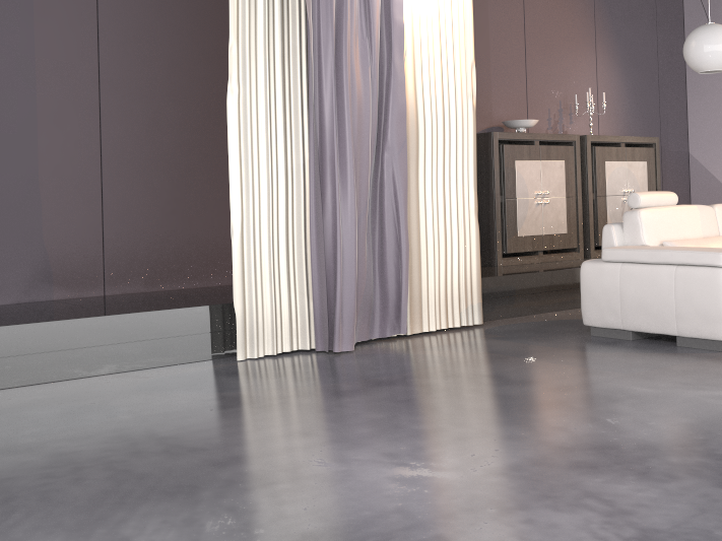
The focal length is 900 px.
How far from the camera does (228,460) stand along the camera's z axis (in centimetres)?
302

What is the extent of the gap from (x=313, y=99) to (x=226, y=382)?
1.63 meters

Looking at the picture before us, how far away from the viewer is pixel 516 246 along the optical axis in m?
7.35

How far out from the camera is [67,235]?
214 inches

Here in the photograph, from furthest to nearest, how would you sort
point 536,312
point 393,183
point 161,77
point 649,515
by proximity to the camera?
point 536,312
point 161,77
point 393,183
point 649,515

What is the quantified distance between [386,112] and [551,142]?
2.84 m

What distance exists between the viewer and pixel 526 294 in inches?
258

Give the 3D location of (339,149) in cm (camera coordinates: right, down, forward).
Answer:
(-12, -69, 509)

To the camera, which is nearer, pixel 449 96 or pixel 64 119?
pixel 64 119

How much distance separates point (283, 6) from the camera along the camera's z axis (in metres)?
4.99

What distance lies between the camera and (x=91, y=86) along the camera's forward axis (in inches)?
216

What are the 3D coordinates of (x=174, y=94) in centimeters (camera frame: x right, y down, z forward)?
(-124, -116, 584)

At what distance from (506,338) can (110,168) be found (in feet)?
8.75

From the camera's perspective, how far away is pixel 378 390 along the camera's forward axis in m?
4.09

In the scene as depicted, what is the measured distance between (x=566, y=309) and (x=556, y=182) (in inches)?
51.7

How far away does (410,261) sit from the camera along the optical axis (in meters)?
5.64

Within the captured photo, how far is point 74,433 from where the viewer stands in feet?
11.1

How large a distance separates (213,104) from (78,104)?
3.15ft

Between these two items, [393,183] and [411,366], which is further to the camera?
[393,183]

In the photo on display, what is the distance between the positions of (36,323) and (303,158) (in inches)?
67.2

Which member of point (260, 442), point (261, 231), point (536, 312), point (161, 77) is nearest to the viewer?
point (260, 442)

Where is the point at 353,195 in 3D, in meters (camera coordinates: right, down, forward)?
(-0.04, -0.43, 5.08)

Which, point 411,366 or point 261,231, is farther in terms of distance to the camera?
point 261,231
